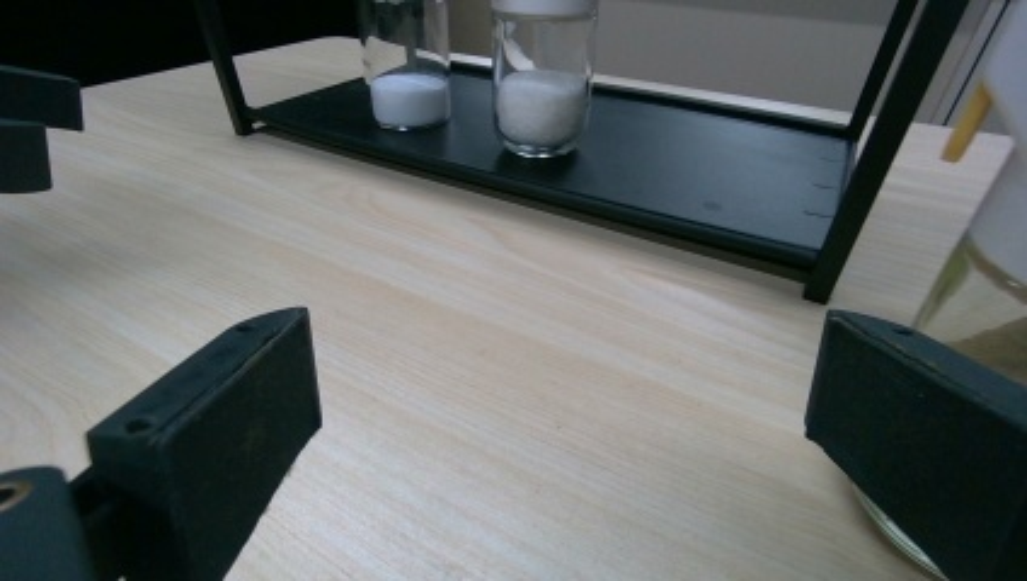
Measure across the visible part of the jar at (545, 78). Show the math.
True size ≈ 5.5 cm
Endpoints: (495, 78), (589, 78)
Size in pixels = 589 - 495 = 94 px
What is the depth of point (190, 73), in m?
0.517
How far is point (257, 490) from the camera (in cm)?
6.5
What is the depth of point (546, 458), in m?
0.162
